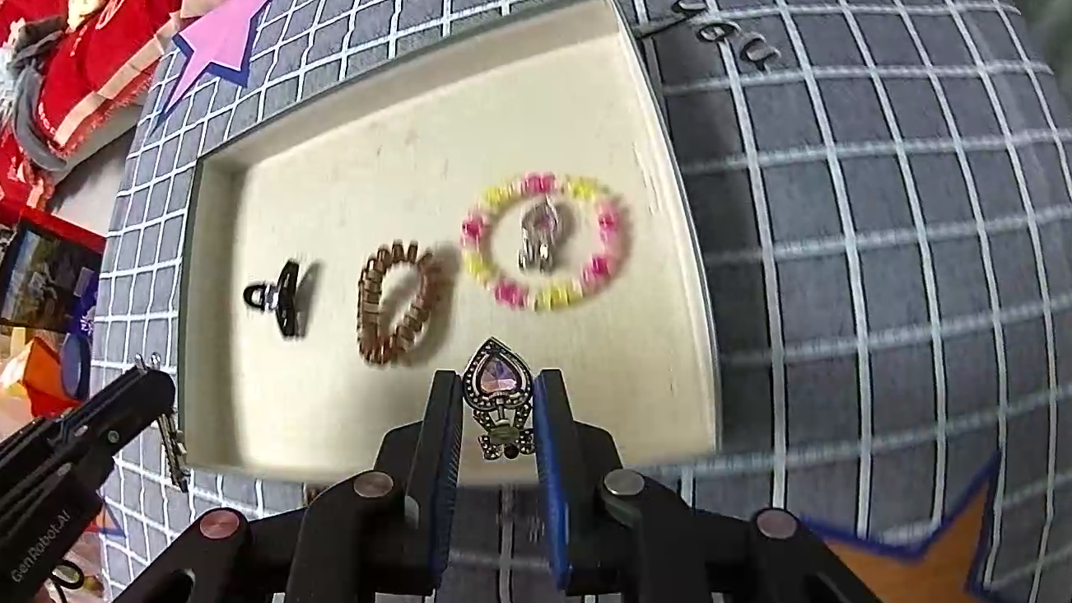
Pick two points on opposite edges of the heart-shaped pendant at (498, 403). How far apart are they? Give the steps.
True size ≈ 3.2 cm
Edge pixels: (496, 339), (500, 459)
Size in pixels = sqrt((500 - 496)^2 + (459 - 339)^2) = 120 px
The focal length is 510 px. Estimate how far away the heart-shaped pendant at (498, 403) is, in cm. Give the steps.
Distance from the camera = focal length * true size / size in pixels = 510 * 3.2 / 120 = 13.6 cm
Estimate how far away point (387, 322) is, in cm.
24.9
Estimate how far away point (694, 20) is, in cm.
23.1
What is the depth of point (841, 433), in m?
0.162
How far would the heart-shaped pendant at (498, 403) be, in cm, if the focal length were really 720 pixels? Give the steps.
Distance from the camera = focal length * true size / size in pixels = 720 * 3.2 / 120 = 19.2 cm
